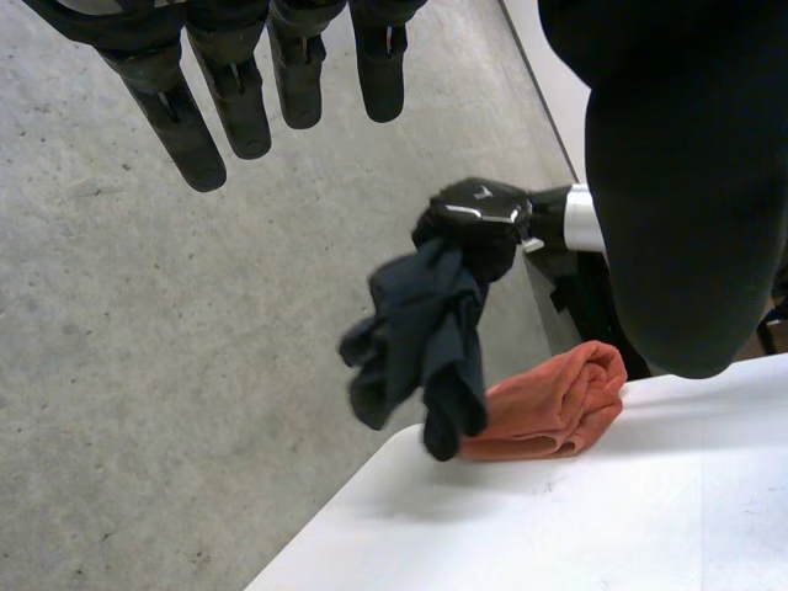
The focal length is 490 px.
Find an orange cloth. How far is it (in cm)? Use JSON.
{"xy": [548, 408], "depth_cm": 58.0}
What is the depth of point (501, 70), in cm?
219.6
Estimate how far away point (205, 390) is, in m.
0.683
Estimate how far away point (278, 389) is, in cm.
78.0
